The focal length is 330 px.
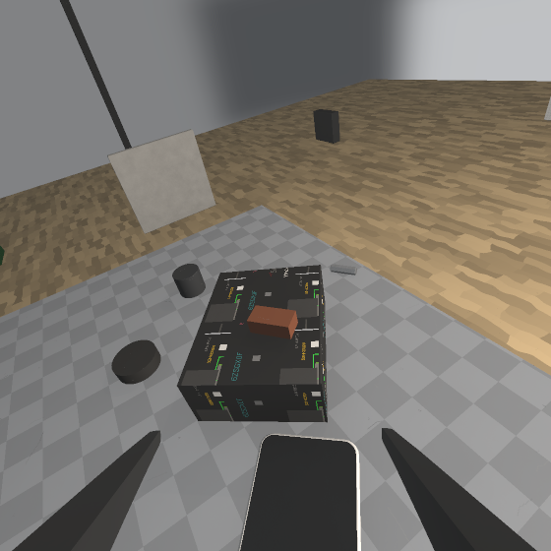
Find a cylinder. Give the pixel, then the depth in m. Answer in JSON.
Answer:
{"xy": [189, 280], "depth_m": 0.390}

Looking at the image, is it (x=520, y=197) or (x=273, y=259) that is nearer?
(x=273, y=259)

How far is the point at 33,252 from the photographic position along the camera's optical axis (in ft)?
7.875

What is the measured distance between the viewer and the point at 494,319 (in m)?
1.218

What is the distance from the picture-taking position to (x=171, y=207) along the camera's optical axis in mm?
2324

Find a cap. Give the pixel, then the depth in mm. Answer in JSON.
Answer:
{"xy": [136, 362], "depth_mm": 317}

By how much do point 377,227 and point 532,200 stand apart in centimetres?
84.5

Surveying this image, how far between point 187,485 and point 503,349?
0.886 ft

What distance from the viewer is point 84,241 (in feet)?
7.861

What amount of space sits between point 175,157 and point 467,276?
185.6cm

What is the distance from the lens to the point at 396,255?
1.624 meters

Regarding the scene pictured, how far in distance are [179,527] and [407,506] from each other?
0.146m

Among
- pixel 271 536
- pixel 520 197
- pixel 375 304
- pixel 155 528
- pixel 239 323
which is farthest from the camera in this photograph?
pixel 520 197

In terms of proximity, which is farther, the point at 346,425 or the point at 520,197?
the point at 520,197

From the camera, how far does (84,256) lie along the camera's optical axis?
2.209 m

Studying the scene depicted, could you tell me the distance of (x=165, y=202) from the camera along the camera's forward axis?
7.505 ft

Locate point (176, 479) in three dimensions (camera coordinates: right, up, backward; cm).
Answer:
(-7.2, -14.8, -23.8)

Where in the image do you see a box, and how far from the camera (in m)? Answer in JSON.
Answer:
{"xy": [257, 362], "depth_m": 0.244}

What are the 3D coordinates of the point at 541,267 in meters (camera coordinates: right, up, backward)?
(1.120, 0.035, -1.386)

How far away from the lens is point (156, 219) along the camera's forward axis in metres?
2.310

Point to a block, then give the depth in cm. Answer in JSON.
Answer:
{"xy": [273, 322], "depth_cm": 25.5}
